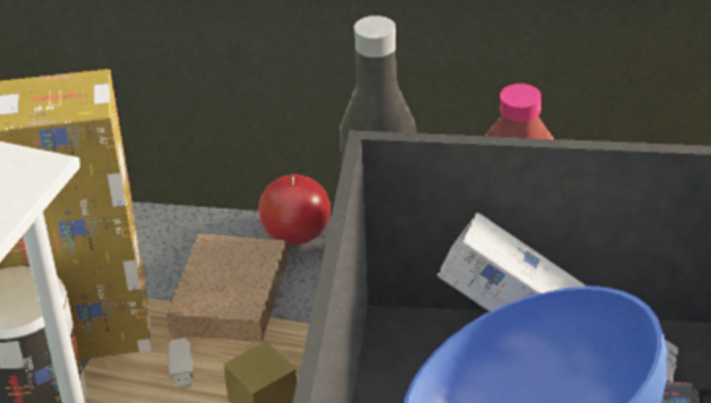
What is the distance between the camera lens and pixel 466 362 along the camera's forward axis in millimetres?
956

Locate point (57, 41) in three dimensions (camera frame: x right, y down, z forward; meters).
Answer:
(-0.318, -0.171, 1.532)

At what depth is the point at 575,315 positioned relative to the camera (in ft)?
3.10

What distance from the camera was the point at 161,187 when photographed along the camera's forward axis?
5.372 feet

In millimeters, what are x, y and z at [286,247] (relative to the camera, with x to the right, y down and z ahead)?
(-57, 38, 1193)

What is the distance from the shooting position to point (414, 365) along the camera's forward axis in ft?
3.61

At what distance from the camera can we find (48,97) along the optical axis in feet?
3.30

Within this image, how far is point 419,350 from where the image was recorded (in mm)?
1114

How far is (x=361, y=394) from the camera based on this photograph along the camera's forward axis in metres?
1.08

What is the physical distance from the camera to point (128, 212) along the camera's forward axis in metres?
1.06
